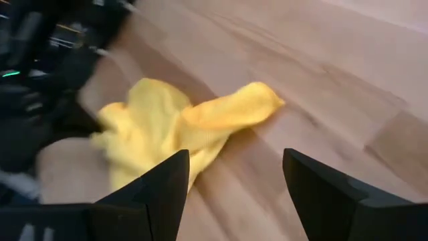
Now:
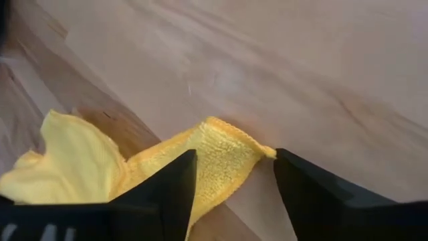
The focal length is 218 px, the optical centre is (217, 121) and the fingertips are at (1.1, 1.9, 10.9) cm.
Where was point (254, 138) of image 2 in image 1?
[275, 93]
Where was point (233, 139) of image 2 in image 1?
[264, 93]
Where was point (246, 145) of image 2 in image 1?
[270, 97]
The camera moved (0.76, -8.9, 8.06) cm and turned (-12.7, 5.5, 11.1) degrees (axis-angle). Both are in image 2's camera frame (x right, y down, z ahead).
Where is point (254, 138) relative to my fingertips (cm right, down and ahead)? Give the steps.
In image 1: (275, 93)
Lens distortion: small
Without the rotation = (275, 93) rotated by (12.7, -5.5, -11.1) degrees = (244, 34)
Shift in y = 34 − 138 = -104 px
Pixels from centre = 34 − 121 = -87 px
Depth = (focal length × move down − pixels from centre × move ahead) ÷ shift = (218 × (-8.9) − (-87) × 8.06) ÷ (-104) = (-1940.2 − (-701.22)) ÷ (-104) = -1238.98 ÷ (-104) = 11.9 cm
Right of the camera = (x − centre x) × depth ÷ focal length = (254 − 217) × 11.9 ÷ 218 = 2.0 cm
Down from the camera = (y − centre y) × depth ÷ focal length = (138 − 121) × 11.9 ÷ 218 = 0.9 cm
Offset = (right, down, depth) − fingertips = (2.0, 0.9, 11.9) − (1.1, 1.9, 10.9) = (0.9, -1.0, 1.0) cm
Between the fingers? maybe
